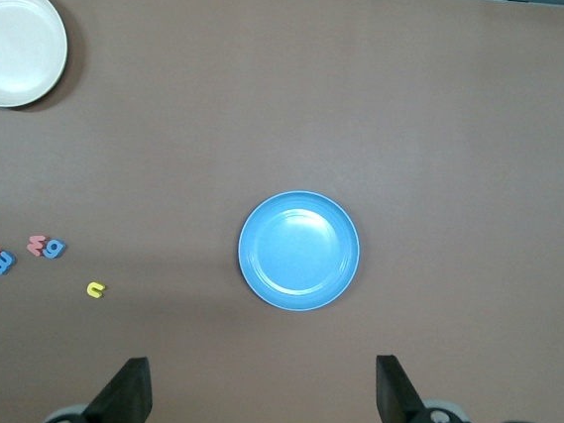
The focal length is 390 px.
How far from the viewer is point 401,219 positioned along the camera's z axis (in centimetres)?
64.5

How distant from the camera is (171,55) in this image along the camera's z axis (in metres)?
0.646

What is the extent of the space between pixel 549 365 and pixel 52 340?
861mm

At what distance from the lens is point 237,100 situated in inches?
25.42

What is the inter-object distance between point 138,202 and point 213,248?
0.148 metres

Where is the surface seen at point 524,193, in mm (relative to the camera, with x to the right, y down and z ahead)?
(415, -31, 643)

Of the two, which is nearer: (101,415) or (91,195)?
(101,415)

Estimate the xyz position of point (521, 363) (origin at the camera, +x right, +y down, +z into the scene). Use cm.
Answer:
(41.8, 26.4, 64.6)

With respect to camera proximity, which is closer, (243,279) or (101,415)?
(101,415)

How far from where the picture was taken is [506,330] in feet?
2.118

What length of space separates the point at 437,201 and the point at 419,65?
0.755 feet

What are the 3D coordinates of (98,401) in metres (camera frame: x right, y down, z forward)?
(-0.056, 0.058, 0.115)

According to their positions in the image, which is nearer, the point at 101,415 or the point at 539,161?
the point at 101,415

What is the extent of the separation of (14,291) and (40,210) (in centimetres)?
14.6

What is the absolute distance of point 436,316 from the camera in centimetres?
64.6

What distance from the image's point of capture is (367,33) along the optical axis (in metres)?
0.643

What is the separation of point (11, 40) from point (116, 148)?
0.245m

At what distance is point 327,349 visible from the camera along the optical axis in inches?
25.50

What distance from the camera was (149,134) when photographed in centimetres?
64.7

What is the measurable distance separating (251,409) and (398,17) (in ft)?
2.335

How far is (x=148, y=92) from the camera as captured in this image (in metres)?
0.646
